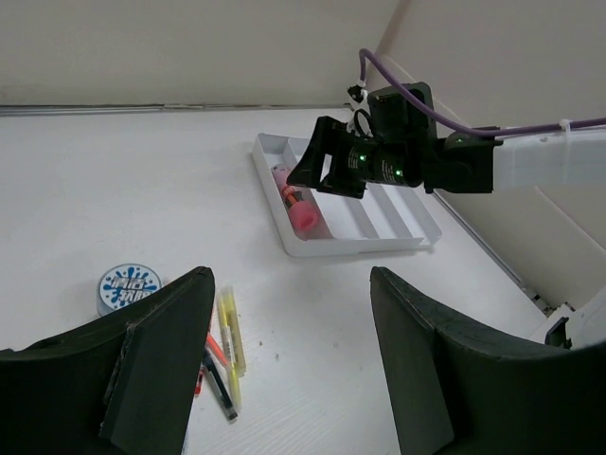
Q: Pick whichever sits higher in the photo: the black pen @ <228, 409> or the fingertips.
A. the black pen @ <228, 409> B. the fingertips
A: B. the fingertips
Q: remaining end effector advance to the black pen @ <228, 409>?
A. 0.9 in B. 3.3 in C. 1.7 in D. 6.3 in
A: A. 0.9 in
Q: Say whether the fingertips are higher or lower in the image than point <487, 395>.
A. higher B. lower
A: A. higher
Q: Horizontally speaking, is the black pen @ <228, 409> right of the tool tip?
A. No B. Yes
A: A. No
